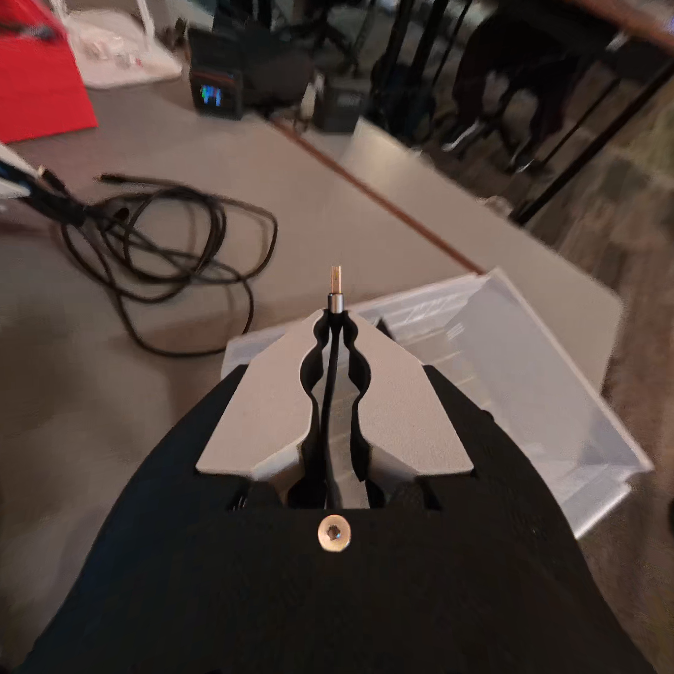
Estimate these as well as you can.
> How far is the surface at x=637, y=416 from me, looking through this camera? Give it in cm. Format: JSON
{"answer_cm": 129.0}
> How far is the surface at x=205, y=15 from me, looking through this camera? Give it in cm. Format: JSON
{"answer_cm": 62.3}
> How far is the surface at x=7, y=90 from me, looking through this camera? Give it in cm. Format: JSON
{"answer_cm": 32.2}
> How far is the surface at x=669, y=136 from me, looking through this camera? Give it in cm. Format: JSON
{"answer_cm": 312.9}
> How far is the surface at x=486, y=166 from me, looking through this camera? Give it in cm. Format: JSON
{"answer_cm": 201.0}
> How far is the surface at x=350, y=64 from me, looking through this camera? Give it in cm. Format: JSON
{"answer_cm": 210.0}
